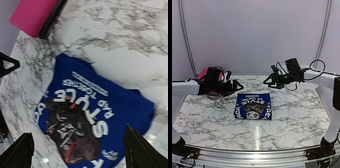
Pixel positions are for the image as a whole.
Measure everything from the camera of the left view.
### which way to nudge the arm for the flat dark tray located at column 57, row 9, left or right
left

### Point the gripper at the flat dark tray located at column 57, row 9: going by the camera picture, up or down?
up

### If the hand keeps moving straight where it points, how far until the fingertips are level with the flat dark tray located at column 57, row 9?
42.2cm

